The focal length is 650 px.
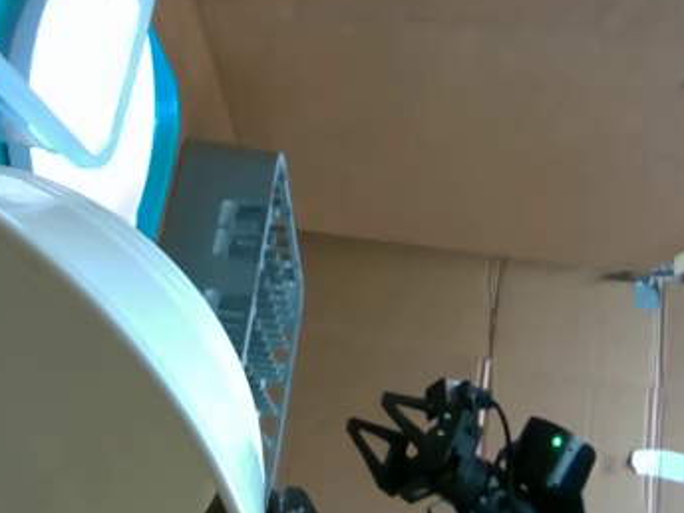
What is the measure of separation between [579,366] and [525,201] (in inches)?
17.30

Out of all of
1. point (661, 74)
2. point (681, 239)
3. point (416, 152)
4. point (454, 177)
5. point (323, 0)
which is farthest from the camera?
point (681, 239)

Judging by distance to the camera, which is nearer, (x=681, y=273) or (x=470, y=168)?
(x=470, y=168)

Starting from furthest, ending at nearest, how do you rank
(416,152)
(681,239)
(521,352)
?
1. (521,352)
2. (681,239)
3. (416,152)

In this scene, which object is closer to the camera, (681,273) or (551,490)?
(551,490)

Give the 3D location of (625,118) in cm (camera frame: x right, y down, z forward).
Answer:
(31.5, -15.4, 77.6)

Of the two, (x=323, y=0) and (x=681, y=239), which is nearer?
(x=323, y=0)

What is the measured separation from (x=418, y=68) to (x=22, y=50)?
491 mm

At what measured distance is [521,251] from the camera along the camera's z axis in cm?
123.9

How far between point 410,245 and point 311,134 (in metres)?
0.52

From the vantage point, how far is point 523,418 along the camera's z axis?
126.7 cm

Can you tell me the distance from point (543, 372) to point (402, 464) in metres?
0.70

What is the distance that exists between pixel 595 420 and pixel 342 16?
3.128 feet

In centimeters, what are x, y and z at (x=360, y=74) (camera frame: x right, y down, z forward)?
(1.9, -20.6, 75.4)

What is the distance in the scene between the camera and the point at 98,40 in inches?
16.16

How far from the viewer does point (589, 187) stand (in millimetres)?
959

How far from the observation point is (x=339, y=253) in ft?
4.45

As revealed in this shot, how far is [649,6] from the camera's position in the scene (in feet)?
1.99

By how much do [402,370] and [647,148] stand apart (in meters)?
0.63

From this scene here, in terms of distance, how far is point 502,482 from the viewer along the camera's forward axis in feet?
2.13

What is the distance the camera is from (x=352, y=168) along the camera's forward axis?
0.98 meters

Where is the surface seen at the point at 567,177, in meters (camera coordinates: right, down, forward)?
(0.305, -0.106, 0.933)

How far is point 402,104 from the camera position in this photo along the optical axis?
80.4cm
